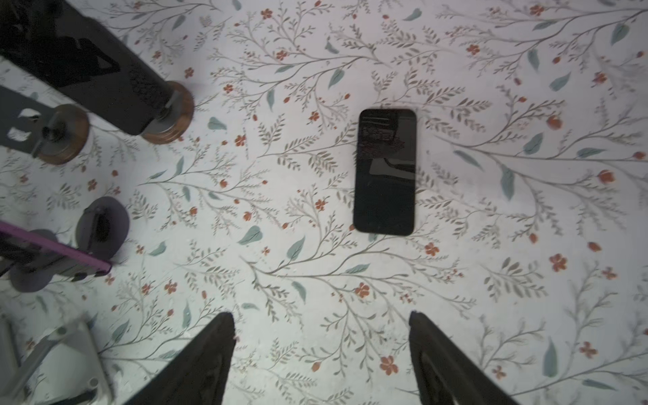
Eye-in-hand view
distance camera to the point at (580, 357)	224mm
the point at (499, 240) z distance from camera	252mm
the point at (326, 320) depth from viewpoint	261mm
